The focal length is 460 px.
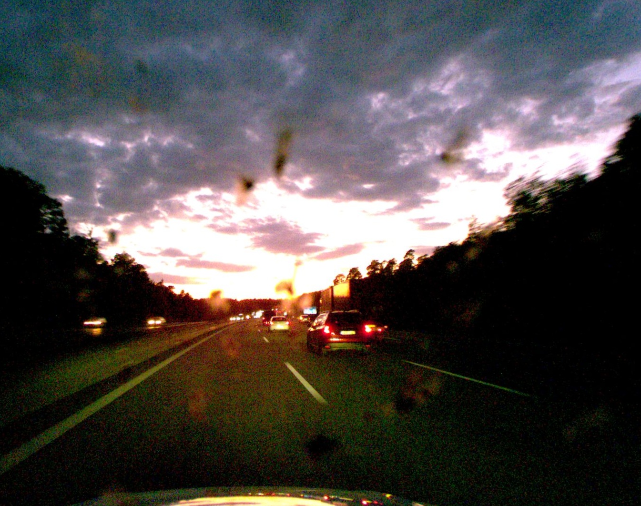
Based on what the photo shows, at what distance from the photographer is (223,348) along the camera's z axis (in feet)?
68.9

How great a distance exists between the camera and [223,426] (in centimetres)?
602

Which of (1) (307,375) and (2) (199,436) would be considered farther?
(1) (307,375)

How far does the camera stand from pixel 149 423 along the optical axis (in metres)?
6.03

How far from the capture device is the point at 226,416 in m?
6.59

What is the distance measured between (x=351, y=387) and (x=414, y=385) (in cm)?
138

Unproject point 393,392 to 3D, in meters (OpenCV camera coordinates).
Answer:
(1.41, 2.65, 9.06)

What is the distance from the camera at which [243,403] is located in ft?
24.7

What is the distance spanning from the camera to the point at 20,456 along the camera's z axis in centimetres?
436

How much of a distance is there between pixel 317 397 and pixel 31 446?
495cm

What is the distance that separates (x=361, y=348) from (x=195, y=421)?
30.3 ft

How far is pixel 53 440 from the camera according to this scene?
500 cm

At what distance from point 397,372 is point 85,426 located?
822 cm

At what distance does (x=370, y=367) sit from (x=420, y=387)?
3.57 meters

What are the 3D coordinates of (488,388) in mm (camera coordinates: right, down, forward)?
(3335, 2704, 9761)

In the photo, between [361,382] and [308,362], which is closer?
[361,382]

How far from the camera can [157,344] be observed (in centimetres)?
1827

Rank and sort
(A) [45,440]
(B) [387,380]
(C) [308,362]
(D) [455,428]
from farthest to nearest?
1. (C) [308,362]
2. (B) [387,380]
3. (D) [455,428]
4. (A) [45,440]

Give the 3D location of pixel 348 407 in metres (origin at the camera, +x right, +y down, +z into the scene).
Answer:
(0.48, 2.50, 7.61)

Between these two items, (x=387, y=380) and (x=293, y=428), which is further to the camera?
(x=387, y=380)

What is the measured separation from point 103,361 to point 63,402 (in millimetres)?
3589

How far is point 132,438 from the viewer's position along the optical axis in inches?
207

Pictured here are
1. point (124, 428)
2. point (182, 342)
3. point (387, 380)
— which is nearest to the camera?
point (124, 428)
